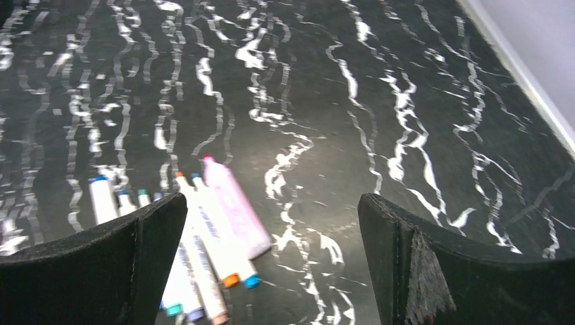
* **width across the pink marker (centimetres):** 2.2
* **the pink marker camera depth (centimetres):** 23.7
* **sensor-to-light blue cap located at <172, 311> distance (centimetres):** 22.3
